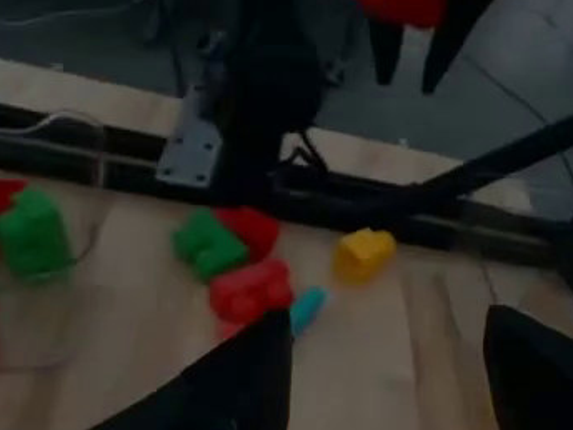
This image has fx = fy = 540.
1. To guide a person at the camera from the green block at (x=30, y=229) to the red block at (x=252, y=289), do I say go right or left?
right
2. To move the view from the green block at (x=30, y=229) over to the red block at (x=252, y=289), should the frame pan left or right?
right
